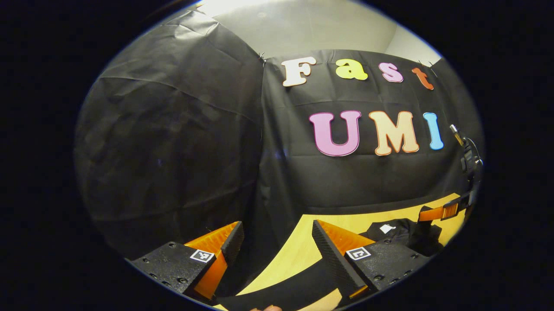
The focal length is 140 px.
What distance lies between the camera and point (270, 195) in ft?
2.804

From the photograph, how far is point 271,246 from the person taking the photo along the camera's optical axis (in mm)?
772

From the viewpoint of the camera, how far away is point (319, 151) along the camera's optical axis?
796 mm

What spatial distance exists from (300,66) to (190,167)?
102.7cm

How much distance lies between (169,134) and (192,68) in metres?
0.288

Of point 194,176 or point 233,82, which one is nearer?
point 194,176

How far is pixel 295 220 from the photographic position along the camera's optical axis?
849 mm

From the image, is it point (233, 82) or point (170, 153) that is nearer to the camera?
point (170, 153)

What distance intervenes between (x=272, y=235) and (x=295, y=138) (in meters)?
0.770

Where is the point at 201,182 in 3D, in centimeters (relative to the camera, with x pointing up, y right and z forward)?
(-9.3, -23.7, 38.1)

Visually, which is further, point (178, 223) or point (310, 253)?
point (310, 253)

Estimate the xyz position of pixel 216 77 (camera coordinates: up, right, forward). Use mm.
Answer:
(376, -250, 438)

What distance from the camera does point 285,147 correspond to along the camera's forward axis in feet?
2.911

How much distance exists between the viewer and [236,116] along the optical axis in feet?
1.962

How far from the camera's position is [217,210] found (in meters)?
0.426

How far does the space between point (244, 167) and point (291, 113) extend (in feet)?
1.674

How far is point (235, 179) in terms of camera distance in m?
0.565

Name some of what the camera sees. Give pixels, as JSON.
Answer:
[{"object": "dark sleeve", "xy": [294, 290]}]
